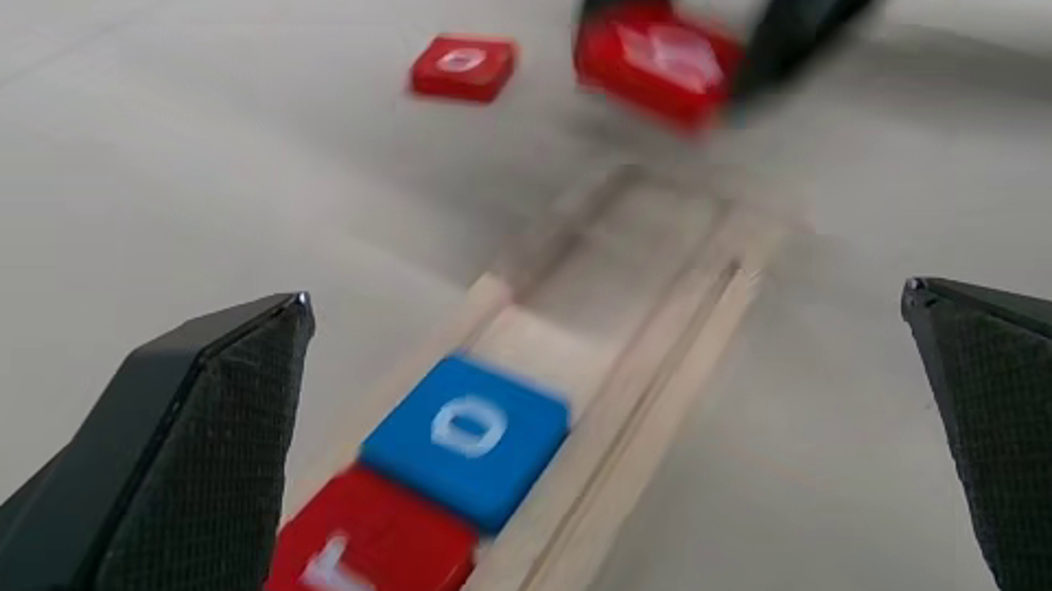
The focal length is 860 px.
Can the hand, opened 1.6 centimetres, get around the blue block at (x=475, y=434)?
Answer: no
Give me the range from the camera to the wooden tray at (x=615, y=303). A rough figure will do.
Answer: 21 centimetres
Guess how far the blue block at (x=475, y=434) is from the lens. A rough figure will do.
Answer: 17 centimetres
